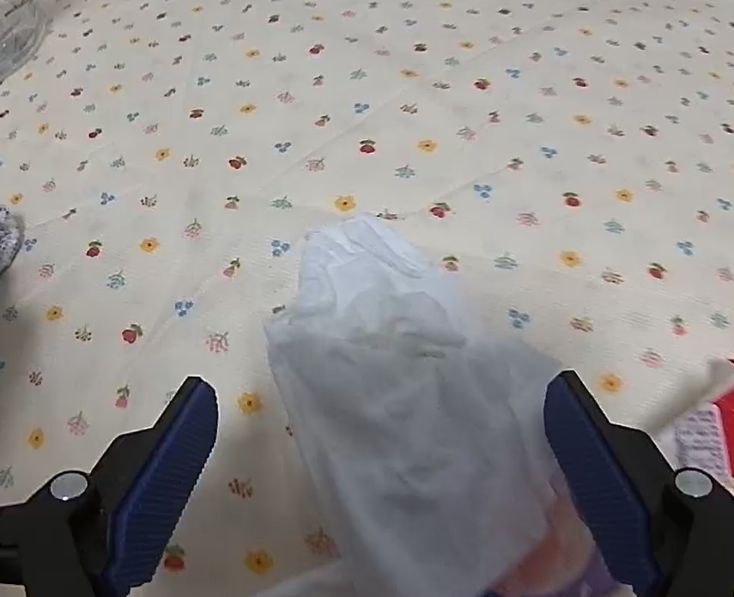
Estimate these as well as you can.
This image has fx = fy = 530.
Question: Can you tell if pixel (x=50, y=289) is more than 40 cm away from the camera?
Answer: nope

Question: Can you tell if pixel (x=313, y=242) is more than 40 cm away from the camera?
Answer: nope

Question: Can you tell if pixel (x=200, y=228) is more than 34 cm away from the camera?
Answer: nope

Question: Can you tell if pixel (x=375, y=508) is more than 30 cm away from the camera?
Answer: nope

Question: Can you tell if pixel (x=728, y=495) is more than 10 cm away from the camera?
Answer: nope

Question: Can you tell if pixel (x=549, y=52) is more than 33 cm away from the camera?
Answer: nope

